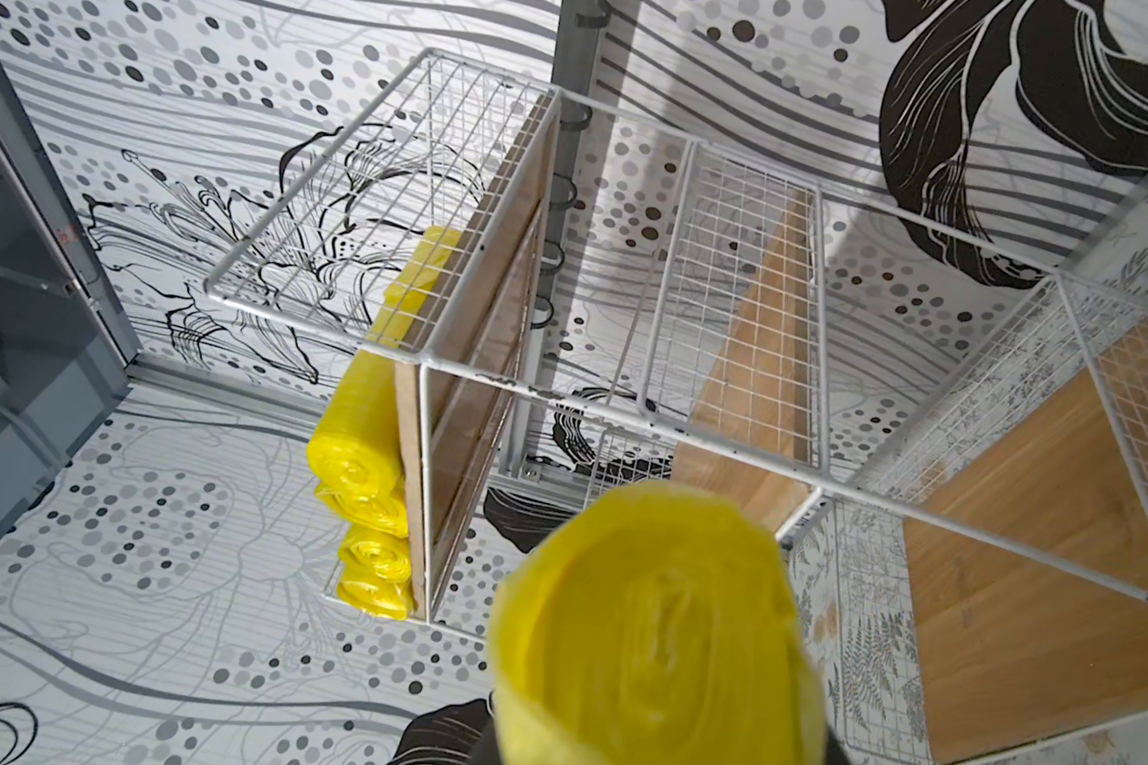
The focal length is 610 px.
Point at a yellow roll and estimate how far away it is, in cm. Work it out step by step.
Position in the image: (369, 548)
Endpoints: (345, 538), (410, 568)
Span in pixels = √((410 - 345)² + (568 - 538)²) = 72 px
Real span ≈ 4.1 cm
Distance = focal length × real span / span in pixels = 610 × 4.1 / 72 = 34.7 cm
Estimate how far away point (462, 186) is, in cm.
57.2
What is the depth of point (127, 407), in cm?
81.0
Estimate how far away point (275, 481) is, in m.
0.807
